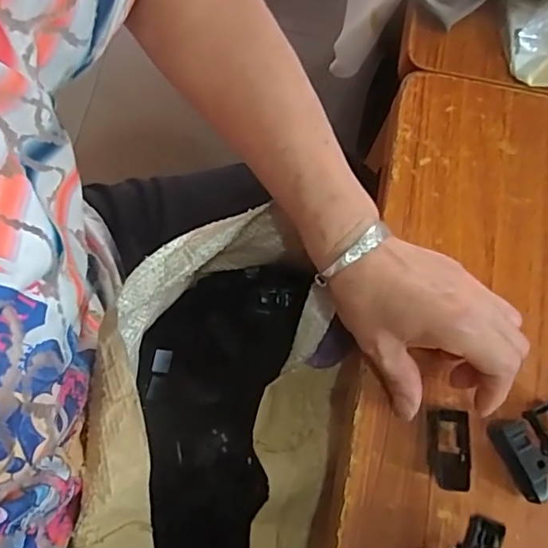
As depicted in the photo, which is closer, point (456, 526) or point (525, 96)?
point (456, 526)

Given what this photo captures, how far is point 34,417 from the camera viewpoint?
25.4cm

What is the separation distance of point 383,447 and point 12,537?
0.764ft

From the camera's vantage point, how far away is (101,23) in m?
0.296

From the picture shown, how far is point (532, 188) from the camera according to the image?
1.424ft

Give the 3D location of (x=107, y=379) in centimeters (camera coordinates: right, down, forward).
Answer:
(-10.7, 6.7, 33.7)

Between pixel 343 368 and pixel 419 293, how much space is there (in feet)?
0.529

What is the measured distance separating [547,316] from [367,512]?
195 millimetres

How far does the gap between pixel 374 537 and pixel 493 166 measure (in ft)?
0.953

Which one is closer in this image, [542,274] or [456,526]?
[456,526]

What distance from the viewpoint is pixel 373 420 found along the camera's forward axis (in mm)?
377

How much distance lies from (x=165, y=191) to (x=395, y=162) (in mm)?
218

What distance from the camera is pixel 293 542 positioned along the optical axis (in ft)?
1.375

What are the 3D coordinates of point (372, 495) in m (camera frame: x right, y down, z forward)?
(0.064, 0.148, 0.365)

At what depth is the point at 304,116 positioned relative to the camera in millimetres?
330

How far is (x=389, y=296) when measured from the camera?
0.329 meters

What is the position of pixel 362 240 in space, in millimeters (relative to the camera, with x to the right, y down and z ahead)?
(53, -20, 337)

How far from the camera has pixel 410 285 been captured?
32.6cm

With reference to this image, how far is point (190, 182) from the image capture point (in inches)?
20.71

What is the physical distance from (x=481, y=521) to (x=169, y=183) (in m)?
0.382
